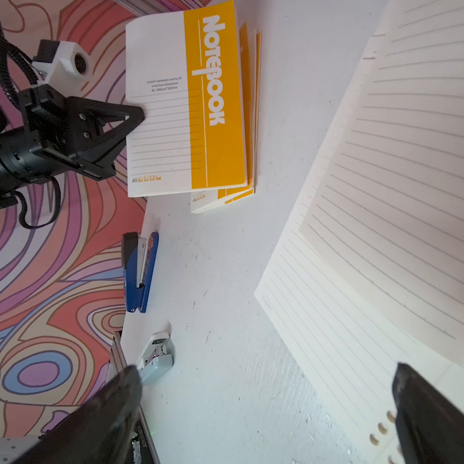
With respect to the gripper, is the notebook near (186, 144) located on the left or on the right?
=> left
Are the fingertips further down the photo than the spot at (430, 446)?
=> no
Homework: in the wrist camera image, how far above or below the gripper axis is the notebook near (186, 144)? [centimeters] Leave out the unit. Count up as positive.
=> +3.8
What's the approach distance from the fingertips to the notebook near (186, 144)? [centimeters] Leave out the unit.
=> 25.1
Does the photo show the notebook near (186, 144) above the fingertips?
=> yes
